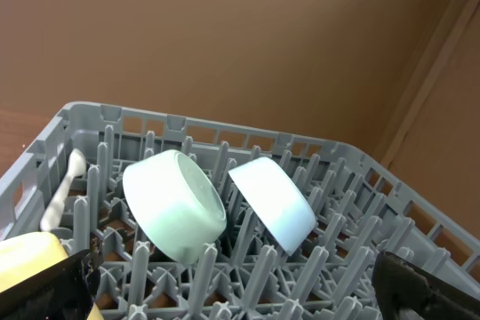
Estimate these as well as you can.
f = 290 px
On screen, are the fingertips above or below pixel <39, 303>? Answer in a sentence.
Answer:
In the picture, the fingertips are above pixel <39, 303>.
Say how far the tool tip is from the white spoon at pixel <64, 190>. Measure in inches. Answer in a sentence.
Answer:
From the fingertips, the distance to the white spoon at pixel <64, 190> comes to 12.6 in.
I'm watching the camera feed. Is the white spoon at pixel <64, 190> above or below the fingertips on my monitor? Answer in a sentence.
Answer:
The white spoon at pixel <64, 190> appears above the fingertips in the photo.
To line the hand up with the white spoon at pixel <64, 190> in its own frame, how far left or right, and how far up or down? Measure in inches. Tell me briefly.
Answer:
Move 8.1 in to the left and 4.1 in down.
